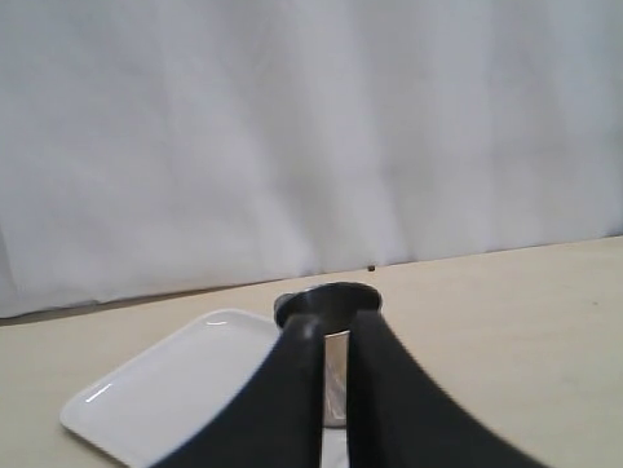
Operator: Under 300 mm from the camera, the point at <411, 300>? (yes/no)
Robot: no
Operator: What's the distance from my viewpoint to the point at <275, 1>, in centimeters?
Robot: 62.2 cm or so.
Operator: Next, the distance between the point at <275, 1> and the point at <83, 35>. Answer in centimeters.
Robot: Approximately 19.8 cm.
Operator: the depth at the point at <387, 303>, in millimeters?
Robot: About 646 mm from the camera.
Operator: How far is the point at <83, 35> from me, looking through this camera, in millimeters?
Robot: About 641 mm.
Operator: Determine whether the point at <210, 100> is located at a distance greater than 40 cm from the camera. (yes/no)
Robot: yes
